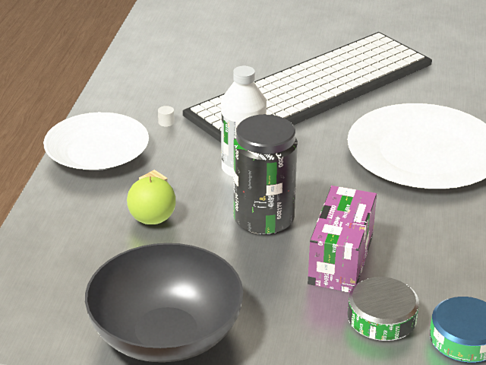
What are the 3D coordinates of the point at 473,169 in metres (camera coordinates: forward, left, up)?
(1.564, -0.338, 0.019)

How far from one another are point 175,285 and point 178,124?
404 mm

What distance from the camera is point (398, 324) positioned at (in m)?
1.27

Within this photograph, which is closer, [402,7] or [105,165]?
[105,165]

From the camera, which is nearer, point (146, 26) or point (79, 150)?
point (79, 150)

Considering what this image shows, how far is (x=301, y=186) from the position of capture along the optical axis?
1545 millimetres

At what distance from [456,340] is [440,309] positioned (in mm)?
51

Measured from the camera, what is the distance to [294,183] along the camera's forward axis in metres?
1.43

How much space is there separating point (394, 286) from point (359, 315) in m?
0.07

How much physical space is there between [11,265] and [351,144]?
0.54 meters

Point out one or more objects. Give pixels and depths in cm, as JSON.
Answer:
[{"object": "bowl", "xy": [164, 301], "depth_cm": 133.3}]

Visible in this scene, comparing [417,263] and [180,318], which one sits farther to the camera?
[417,263]

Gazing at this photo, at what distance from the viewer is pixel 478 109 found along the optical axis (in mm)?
1722

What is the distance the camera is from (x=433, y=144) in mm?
1629

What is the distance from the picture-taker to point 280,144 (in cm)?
137.2

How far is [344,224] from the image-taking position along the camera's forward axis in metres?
1.35

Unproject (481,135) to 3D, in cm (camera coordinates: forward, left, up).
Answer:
(163.6, -36.5, 7.2)

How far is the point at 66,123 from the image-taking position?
5.384 ft
